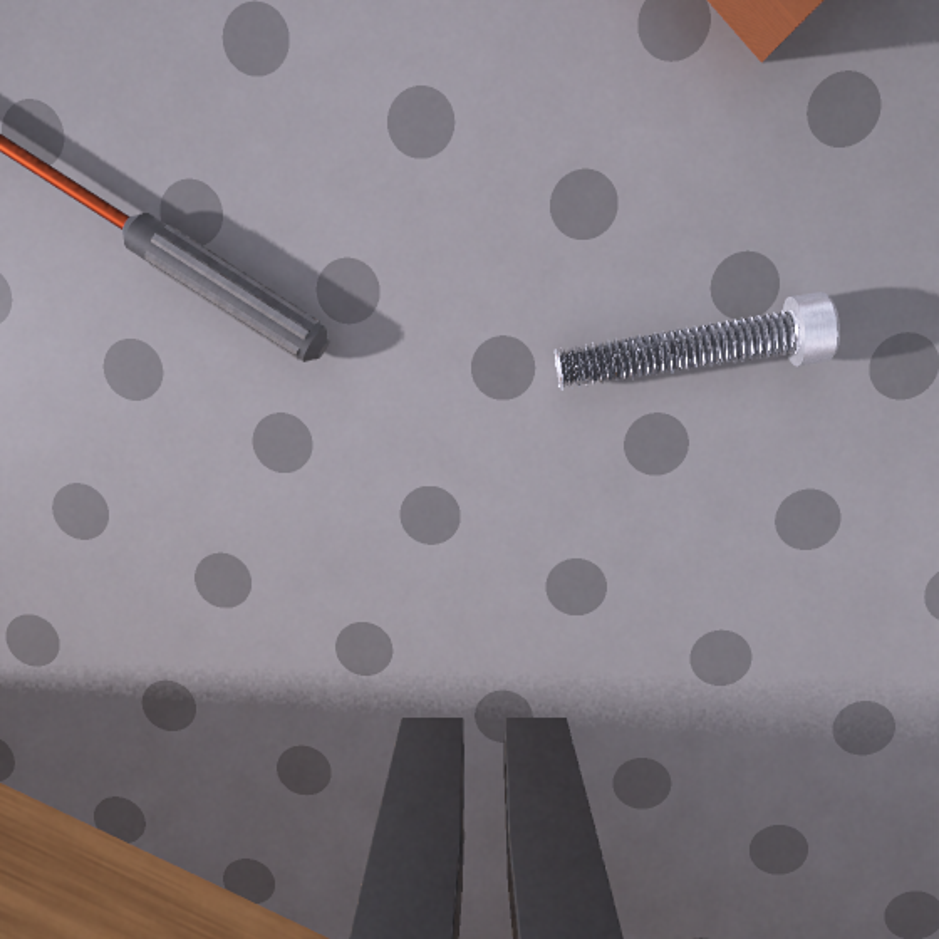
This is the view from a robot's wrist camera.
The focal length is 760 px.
L/R offset to the bolt from the tips, in centimeters?
Probably 6.3 centimetres right.

How far in the gripper's pointing direction does the bolt lie beyond the fingertips, in centimeters?
12.2 centimetres forward.

How much do the fingers need to go left or right to get in line with the screwdriver, in centimeters?
7.9 centimetres left.

Right or left: which way to slide the gripper toward pixel (84, 141)?
Should be left.

Is the gap between the fingertips and pixel (376, 44) smaller than 40 centimetres?
Yes

